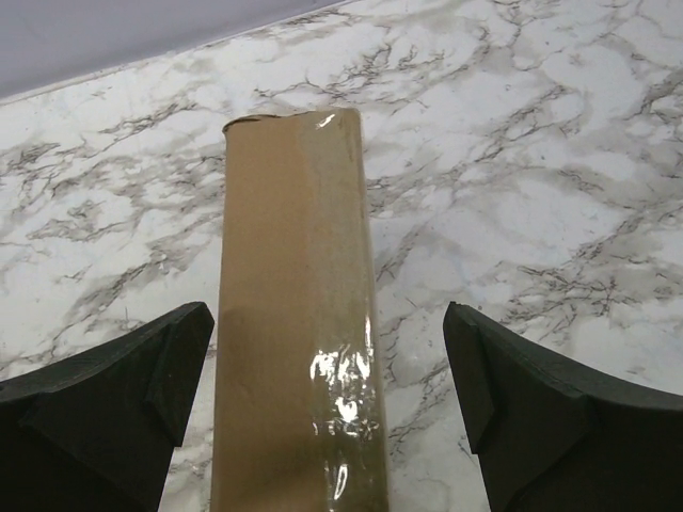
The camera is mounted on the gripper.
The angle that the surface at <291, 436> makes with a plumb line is 88°.
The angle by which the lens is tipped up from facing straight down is 20°.
